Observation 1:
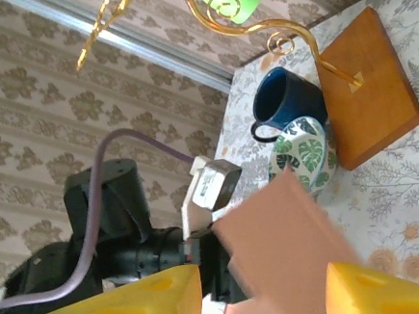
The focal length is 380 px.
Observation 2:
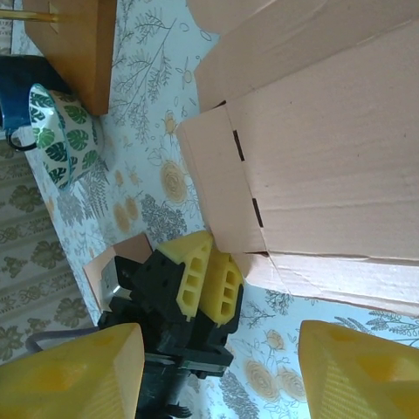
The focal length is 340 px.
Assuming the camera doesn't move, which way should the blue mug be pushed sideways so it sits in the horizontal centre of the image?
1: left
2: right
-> 2
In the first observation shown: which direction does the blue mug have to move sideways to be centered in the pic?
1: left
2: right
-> 1
